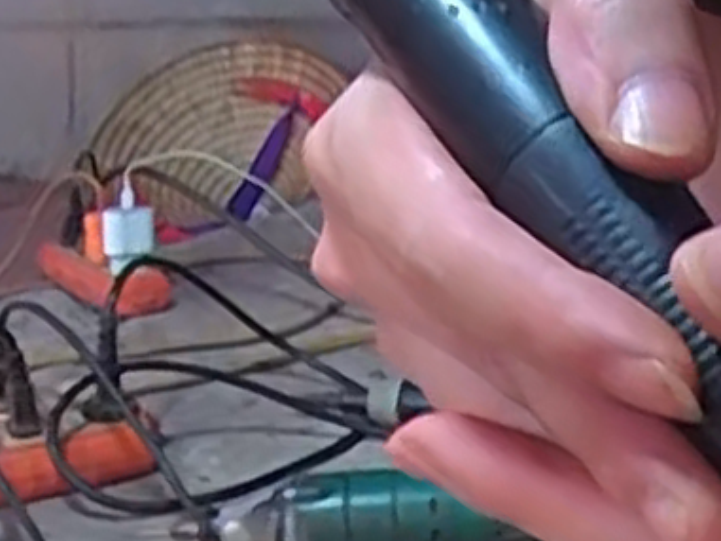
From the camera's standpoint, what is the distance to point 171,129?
196.5 centimetres

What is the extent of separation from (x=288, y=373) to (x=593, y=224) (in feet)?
2.726

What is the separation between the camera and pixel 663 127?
0.181 m

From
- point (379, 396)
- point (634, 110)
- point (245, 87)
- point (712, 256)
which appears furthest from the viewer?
point (245, 87)

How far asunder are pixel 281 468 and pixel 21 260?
1.647 ft

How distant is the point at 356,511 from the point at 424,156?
50.4 centimetres

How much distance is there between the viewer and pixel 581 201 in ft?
0.608

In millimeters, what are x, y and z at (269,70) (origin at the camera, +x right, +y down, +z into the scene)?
(-137, -300, 1977)

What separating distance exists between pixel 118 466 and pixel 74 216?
0.481 metres

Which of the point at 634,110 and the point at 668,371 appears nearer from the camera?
the point at 668,371

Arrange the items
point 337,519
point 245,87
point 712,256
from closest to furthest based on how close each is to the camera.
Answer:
point 712,256
point 337,519
point 245,87

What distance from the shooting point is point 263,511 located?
27.38 inches

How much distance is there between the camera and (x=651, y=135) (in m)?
0.180

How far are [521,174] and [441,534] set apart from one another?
515 millimetres

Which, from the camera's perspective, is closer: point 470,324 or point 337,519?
point 470,324

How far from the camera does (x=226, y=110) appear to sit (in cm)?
197.9

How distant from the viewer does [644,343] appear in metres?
0.164

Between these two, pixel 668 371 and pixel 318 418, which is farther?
pixel 318 418

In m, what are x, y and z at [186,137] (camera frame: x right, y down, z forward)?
(-0.261, -0.200, 1.972)

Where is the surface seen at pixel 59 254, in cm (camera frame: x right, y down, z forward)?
(-29.1, -1.5, 126.9)

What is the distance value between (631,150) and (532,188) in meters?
0.016

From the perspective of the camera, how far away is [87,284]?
1246mm

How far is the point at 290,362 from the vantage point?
102.6cm
